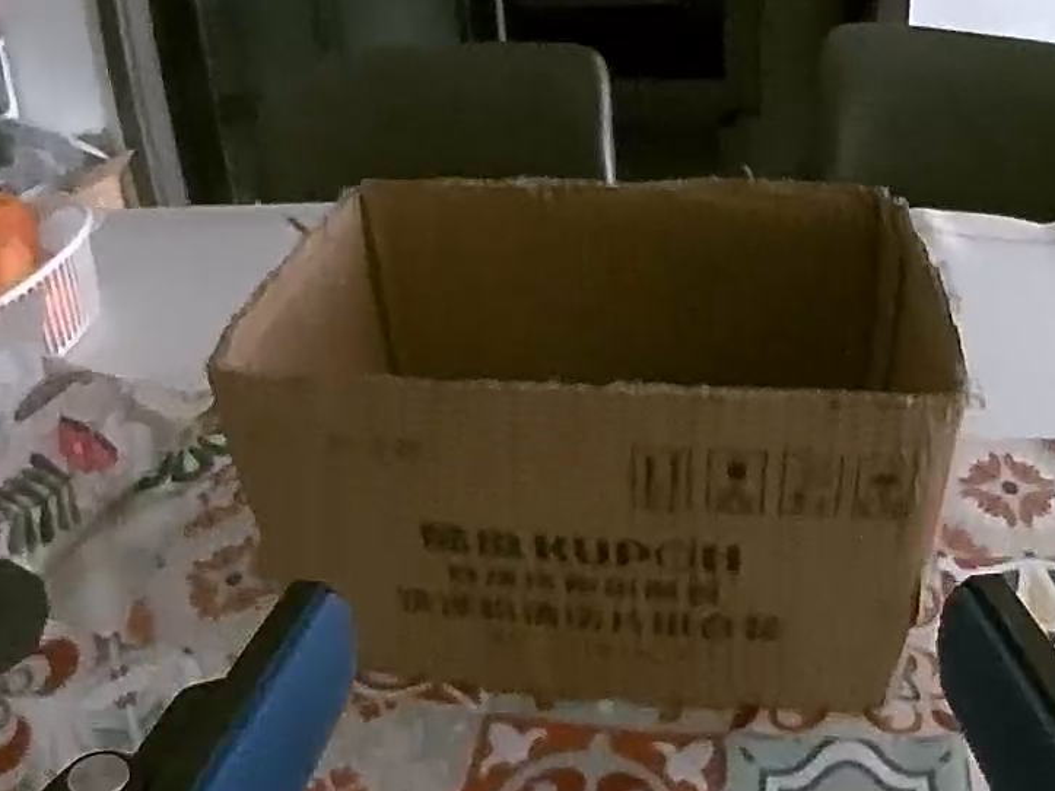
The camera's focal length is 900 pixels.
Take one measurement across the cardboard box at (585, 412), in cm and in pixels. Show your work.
Real span ≈ 20.3 cm
Edges: (578, 696), (592, 184)
Span in pixels = √((592 - 578)² + (696 - 184)²) = 512 px
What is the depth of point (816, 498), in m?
0.252
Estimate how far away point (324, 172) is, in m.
0.808
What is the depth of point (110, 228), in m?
0.759
